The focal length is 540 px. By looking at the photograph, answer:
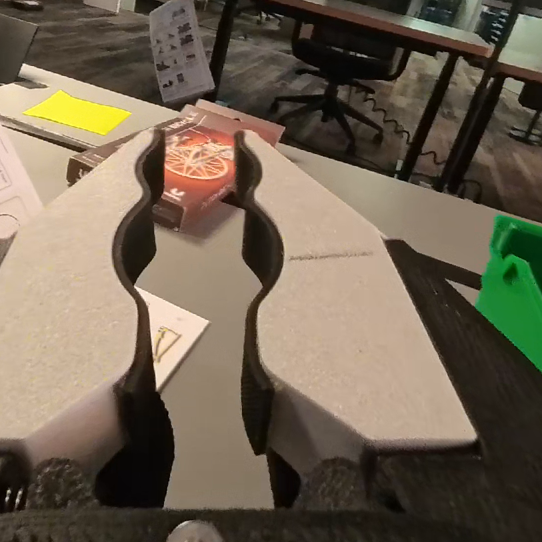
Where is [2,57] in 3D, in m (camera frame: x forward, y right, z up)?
(0.500, -0.282, 0.226)

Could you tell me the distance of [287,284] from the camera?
0.09 meters

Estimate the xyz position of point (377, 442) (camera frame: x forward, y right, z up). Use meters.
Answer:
(0.070, 0.012, -0.019)

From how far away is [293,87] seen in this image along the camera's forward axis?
3886mm

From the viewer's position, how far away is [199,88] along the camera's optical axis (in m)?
2.30

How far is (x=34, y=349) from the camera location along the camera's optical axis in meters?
0.07

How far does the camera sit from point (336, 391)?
0.244 ft

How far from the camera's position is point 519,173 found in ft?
10.93

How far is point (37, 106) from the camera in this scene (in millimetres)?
460

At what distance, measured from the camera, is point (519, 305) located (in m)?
0.17

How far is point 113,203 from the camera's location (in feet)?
0.33
